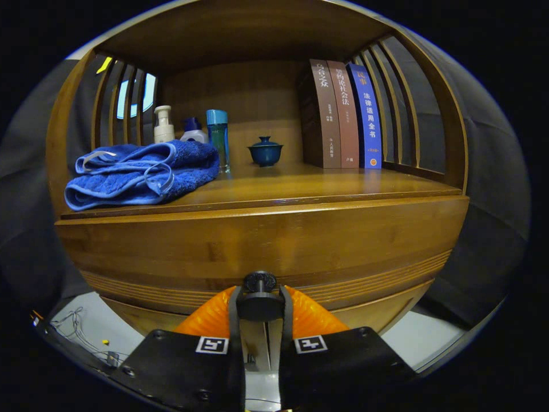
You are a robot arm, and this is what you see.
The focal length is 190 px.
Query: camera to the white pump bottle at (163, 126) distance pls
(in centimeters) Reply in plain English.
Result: From the lens, the white pump bottle at (163, 126) is about 29.7 cm away.
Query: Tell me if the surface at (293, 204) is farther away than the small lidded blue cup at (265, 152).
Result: no
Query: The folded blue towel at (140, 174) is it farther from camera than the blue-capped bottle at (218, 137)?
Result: no
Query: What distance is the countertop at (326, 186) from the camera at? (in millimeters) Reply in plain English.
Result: The estimated depth of the countertop at (326, 186) from the camera is 169 mm.
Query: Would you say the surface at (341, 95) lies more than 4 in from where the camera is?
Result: yes
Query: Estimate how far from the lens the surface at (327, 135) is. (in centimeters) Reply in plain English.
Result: Along the camera's viewing axis, the surface at (327, 135) is 29.8 cm out.
